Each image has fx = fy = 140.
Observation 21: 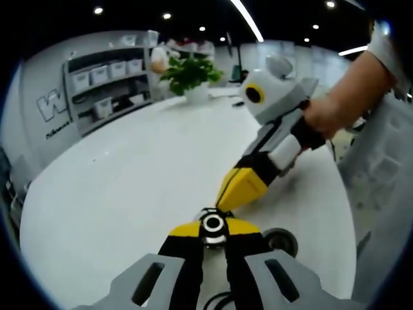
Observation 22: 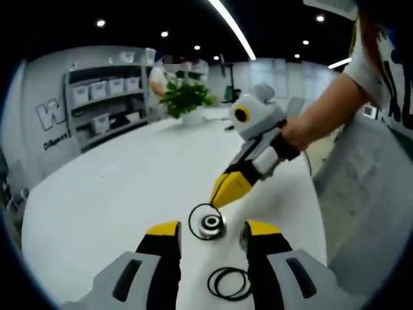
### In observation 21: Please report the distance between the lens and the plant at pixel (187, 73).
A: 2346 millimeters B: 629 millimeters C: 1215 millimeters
B

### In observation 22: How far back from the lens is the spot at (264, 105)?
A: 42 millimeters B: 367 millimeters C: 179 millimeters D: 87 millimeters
C

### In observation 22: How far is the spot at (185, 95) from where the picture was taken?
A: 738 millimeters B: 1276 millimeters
A

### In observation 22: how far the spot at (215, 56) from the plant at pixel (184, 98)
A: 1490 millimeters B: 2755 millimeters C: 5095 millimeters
C

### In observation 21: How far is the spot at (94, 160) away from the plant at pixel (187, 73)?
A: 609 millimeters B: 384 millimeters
A

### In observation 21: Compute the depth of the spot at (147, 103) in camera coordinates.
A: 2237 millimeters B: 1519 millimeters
A

